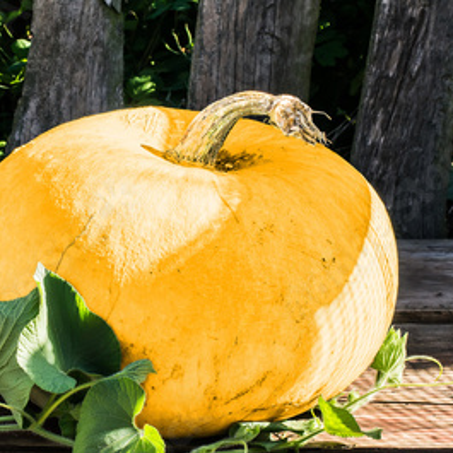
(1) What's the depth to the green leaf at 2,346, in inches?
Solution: 41
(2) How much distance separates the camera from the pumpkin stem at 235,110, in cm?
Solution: 114
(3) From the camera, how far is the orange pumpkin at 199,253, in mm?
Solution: 1056
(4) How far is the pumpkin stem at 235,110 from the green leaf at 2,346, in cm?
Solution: 28
